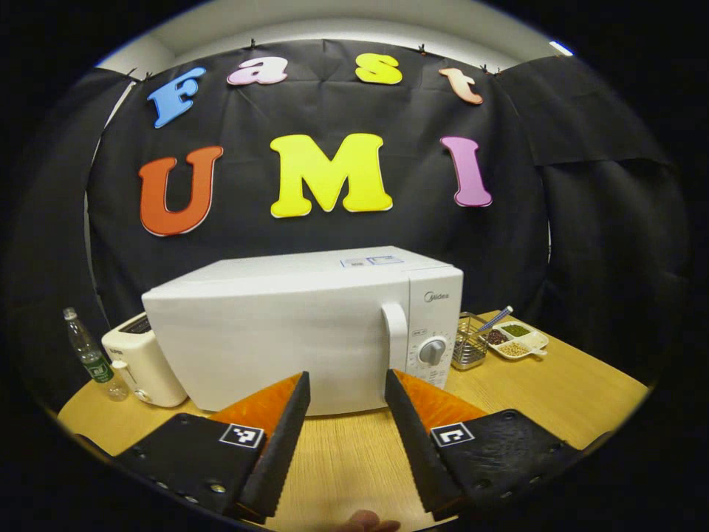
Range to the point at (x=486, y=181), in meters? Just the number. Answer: 0.645
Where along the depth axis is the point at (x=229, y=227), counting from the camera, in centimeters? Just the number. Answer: 54.9
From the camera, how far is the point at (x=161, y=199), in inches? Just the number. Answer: 19.1
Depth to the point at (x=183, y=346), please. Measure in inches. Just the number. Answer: 8.5
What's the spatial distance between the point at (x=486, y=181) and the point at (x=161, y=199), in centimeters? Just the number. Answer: 100.4
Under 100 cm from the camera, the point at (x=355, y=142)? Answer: yes
